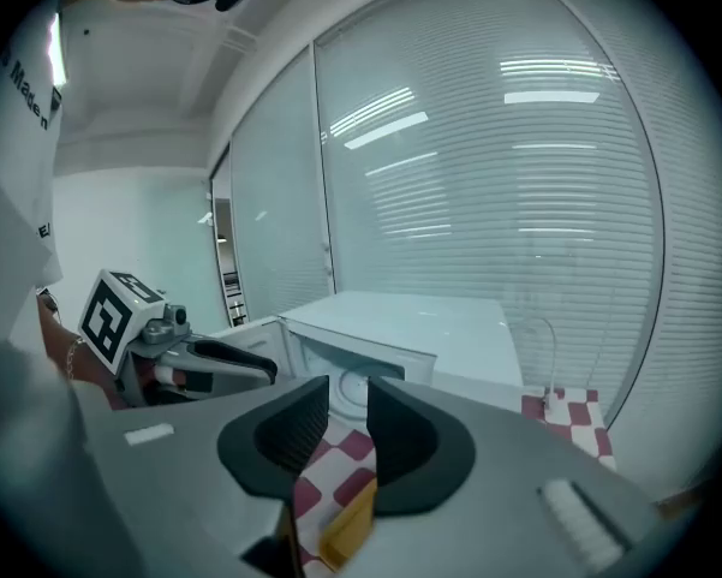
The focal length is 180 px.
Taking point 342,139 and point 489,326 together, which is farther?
point 342,139

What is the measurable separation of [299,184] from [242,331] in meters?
0.742

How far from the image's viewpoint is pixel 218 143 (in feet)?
4.665

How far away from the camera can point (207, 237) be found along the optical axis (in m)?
1.920

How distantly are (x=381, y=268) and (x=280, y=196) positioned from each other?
72.5cm

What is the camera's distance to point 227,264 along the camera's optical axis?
215.6cm

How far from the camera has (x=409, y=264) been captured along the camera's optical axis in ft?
1.908

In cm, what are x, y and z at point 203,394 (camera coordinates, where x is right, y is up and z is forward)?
(-13.2, -8.9, 10.8)

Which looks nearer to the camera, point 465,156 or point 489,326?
point 489,326

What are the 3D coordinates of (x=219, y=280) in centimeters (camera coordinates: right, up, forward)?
(-195.2, 12.1, 209.9)

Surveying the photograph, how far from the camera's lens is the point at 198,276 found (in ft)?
6.146

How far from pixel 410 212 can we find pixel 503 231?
279mm

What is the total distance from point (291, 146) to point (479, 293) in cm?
107.5

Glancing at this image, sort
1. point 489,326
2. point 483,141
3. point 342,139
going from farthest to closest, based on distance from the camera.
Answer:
1. point 342,139
2. point 483,141
3. point 489,326

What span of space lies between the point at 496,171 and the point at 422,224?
0.866ft

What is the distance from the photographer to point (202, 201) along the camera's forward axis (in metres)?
1.801

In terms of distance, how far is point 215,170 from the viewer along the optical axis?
168.0cm

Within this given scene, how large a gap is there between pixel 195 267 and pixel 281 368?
8.064ft

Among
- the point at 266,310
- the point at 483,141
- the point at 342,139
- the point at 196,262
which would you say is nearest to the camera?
the point at 483,141

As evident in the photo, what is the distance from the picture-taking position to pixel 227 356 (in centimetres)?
16.8

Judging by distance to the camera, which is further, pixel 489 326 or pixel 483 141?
pixel 483 141

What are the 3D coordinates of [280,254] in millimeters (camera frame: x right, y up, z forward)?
(-468, 205, 990)

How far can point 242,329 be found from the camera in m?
0.350
